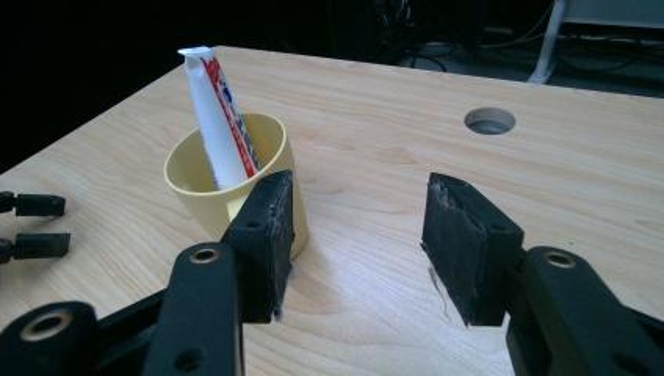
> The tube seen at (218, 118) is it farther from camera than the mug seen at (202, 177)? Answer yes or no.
No.
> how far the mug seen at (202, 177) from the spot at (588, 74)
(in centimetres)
The distance is about 182.4 centimetres.
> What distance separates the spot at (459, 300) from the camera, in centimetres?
It's roughly 8.3 centimetres from the lens.
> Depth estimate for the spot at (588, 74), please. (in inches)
The camera is 59.2 inches from the spot at (588, 74).
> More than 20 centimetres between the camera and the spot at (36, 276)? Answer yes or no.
Yes.
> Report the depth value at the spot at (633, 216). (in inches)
9.9 inches or so.
